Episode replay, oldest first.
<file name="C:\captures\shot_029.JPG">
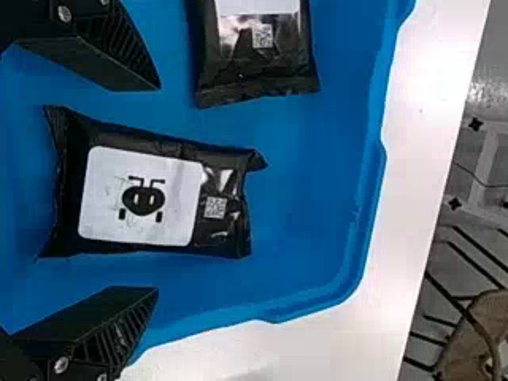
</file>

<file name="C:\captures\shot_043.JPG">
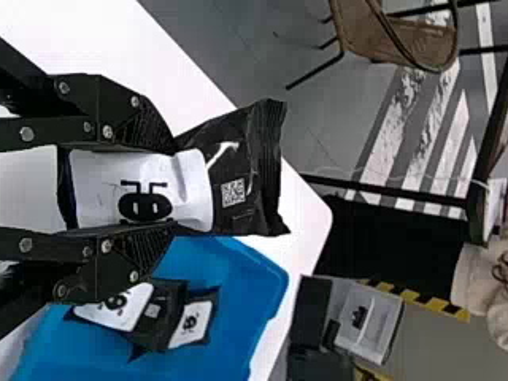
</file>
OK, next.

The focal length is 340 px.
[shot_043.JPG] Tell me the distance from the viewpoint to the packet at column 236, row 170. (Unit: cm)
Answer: 17.2cm
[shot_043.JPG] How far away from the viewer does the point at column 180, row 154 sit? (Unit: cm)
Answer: 16.3cm
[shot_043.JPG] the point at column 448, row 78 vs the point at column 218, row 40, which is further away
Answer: the point at column 448, row 78
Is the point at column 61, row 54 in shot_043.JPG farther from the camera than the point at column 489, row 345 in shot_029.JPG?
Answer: no
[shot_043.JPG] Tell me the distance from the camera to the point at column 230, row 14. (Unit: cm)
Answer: 143.3cm
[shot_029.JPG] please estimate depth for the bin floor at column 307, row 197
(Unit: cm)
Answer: 28.0cm
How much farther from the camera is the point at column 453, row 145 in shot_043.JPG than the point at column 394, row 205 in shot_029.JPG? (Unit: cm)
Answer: 354.6cm
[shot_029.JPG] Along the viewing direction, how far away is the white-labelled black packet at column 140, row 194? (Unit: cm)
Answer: 21.7cm
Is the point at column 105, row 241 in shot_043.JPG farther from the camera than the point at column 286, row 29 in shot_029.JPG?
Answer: no
